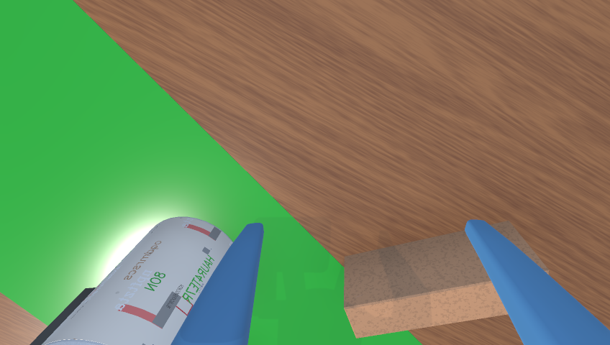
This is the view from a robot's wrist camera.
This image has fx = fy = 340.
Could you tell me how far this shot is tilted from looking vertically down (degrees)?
25
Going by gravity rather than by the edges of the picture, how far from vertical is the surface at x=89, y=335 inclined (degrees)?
0
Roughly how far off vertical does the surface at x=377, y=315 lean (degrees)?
90
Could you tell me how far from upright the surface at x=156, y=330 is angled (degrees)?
0
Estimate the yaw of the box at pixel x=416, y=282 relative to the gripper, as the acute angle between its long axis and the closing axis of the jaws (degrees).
19
